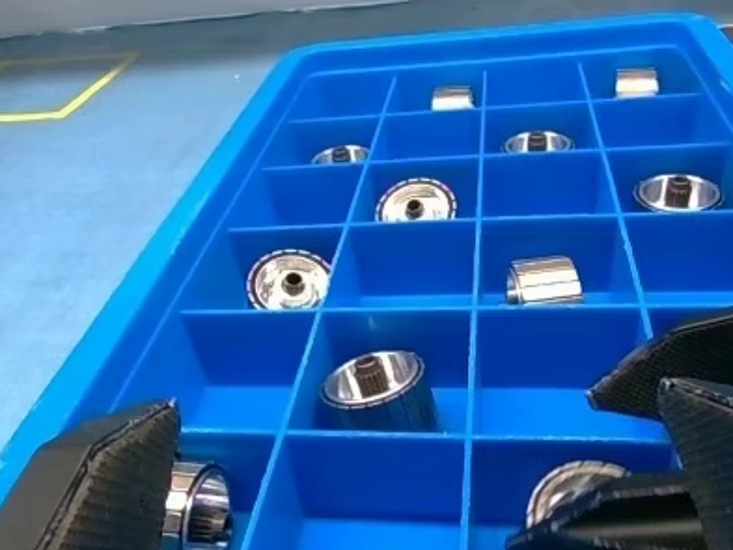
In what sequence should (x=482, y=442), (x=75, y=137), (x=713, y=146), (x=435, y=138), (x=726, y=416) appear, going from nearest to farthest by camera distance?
1. (x=726, y=416)
2. (x=482, y=442)
3. (x=713, y=146)
4. (x=435, y=138)
5. (x=75, y=137)

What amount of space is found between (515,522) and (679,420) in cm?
10.7

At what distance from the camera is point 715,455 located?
0.092 metres

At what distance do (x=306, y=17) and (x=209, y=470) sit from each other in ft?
1.860

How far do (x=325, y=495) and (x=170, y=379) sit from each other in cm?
6.9

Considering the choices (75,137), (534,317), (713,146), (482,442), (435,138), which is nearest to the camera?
(482,442)

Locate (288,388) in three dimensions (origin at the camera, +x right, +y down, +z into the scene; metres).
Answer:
(-0.028, 0.040, 0.257)

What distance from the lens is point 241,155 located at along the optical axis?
1.042 ft

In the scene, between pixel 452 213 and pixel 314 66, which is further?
pixel 314 66

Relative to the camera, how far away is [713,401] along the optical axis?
93 millimetres

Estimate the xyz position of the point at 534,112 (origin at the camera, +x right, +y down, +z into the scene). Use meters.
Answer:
(0.080, -0.078, 0.357)

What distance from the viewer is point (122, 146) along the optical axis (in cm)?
49.5

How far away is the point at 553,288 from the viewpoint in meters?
0.243

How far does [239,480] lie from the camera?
0.665ft

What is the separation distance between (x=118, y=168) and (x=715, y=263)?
0.351m

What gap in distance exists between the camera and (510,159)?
1.040 ft

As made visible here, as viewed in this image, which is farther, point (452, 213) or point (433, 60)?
point (433, 60)

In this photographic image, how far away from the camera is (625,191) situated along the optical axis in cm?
30.8

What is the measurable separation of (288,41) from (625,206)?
1.363ft

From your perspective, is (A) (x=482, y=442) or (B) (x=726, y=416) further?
(A) (x=482, y=442)

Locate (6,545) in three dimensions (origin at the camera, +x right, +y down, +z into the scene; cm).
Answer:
(-3.3, 2.5, 6.4)

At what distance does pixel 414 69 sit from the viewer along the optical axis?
0.405 metres

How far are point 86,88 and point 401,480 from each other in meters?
0.520
